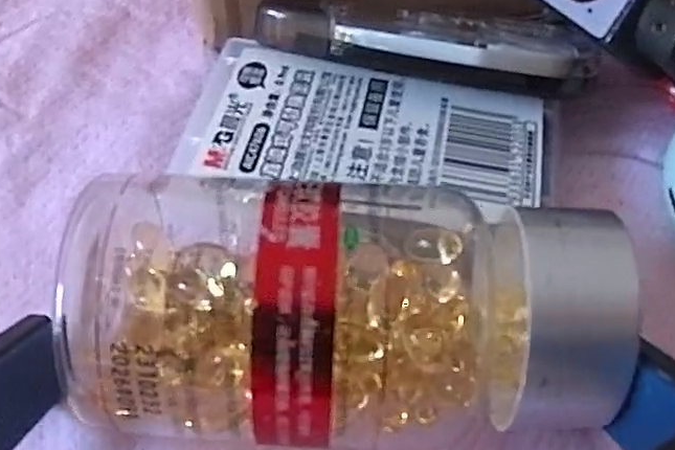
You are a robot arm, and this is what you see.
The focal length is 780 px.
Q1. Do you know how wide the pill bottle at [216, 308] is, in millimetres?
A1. 42 millimetres

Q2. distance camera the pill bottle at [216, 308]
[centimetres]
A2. 11.3 centimetres

